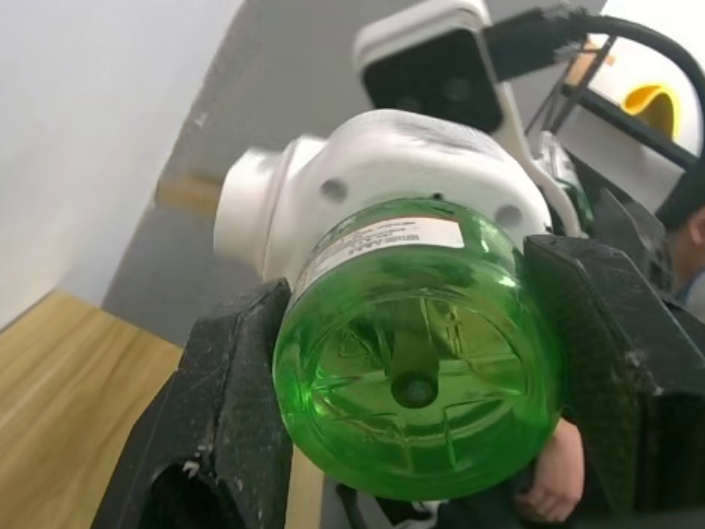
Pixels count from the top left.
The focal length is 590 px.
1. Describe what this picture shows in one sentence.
A robot gripper holds a bottle with its base toward the camera, with white robot arm parts behind it and a wooden surface to the left.
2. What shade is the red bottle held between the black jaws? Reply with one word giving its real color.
Green
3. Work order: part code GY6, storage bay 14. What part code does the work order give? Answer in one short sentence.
The part code is GY6.
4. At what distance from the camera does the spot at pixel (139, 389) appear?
0.412 metres
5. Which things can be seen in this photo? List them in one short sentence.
There is a see-through bottle, black gripper jaws, a white robot arm part, a black cable, a wooden surface, a yellow curved object and part of a person's hand.
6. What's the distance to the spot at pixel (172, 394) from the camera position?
0.073 metres
